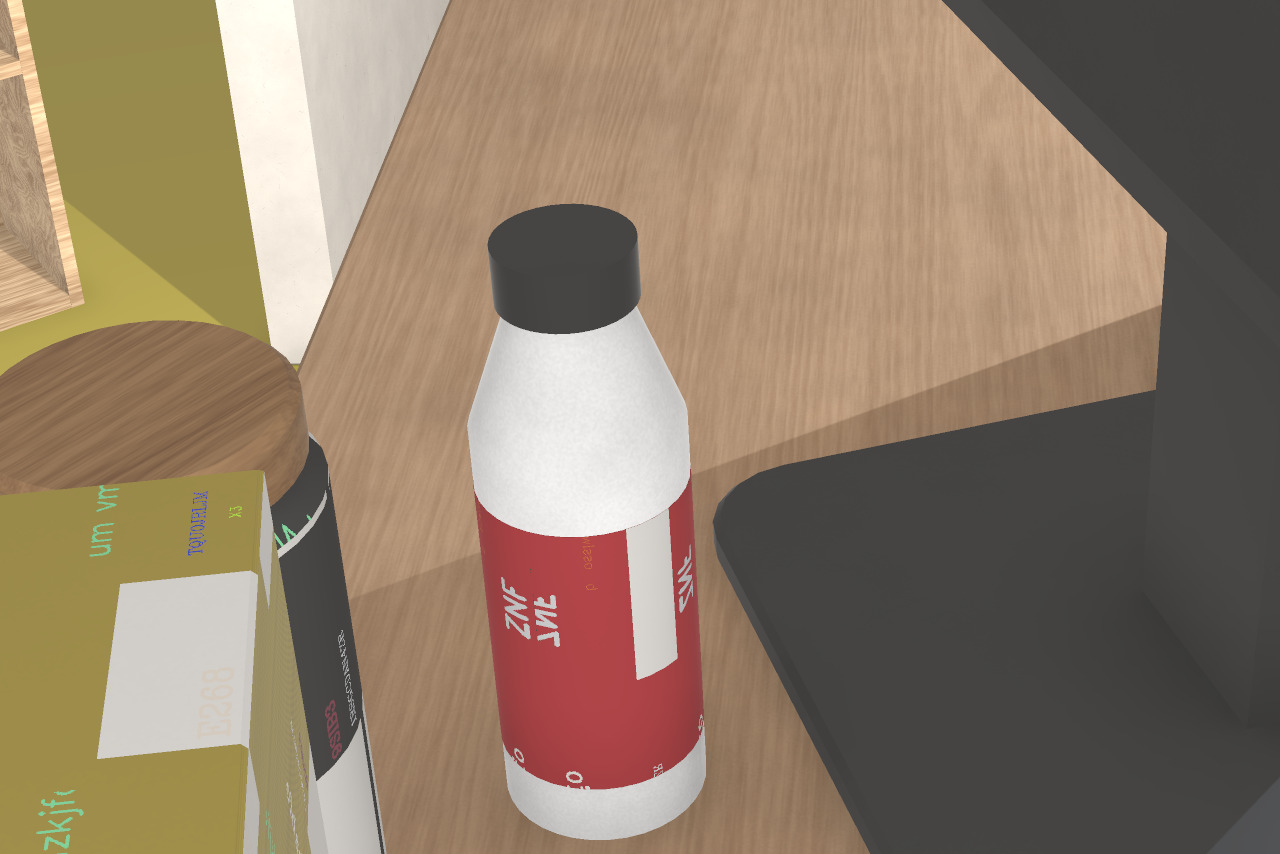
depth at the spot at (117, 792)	26.4 cm
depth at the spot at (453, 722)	58.2 cm
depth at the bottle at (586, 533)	50.0 cm
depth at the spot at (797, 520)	62.6 cm
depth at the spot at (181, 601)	29.3 cm
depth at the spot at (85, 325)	250.1 cm
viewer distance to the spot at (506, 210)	79.7 cm
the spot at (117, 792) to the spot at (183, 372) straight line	19.2 cm
